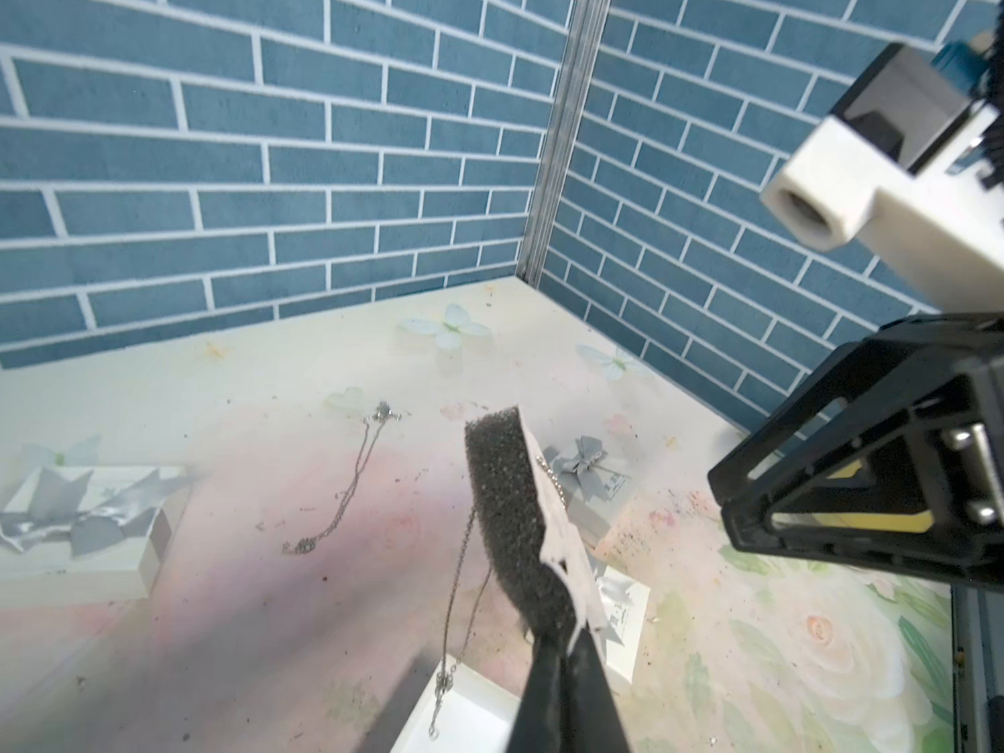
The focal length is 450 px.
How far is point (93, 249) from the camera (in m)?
0.375
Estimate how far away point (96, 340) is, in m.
0.407
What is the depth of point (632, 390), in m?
0.601
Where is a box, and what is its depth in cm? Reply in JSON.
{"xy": [72, 547], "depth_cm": 24.6}
